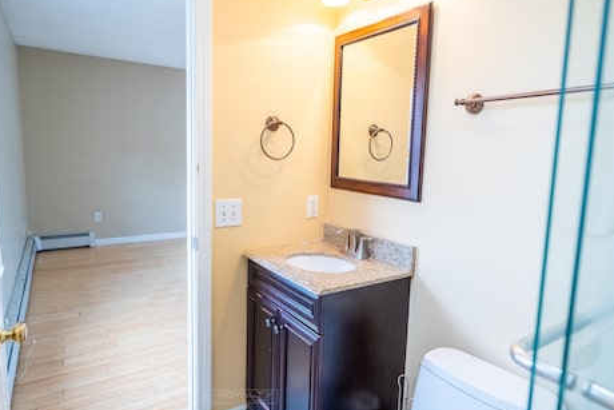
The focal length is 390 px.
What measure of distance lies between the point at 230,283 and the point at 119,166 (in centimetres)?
405

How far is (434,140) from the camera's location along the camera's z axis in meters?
1.54

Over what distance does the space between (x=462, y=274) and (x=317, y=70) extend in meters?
1.23

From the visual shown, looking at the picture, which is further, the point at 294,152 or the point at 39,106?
the point at 39,106

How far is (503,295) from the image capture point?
131 cm

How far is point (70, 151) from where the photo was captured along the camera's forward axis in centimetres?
493

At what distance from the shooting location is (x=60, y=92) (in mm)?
4786

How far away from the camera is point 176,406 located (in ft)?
7.02

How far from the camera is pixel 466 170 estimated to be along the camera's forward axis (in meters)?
1.42

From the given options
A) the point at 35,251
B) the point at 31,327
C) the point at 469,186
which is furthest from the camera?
the point at 35,251

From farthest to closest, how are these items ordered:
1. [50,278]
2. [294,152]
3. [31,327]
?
[50,278] → [31,327] → [294,152]

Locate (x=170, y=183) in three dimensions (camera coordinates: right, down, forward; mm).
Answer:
(-1934, -308, 5615)

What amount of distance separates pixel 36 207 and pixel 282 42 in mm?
4385

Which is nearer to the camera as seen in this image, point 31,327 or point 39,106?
point 31,327

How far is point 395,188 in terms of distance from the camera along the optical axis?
1.71 meters

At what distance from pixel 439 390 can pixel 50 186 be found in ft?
16.8

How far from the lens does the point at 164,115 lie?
5.45 meters

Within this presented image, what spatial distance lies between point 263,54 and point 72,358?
2270 millimetres

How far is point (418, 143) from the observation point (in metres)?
1.59

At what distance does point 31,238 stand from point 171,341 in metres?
3.10

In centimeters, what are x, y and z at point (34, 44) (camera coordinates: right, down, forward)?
(-303, -179, 445)

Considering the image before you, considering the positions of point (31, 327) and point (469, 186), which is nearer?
point (469, 186)

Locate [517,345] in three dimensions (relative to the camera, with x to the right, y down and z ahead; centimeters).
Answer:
(32, 21, 57)
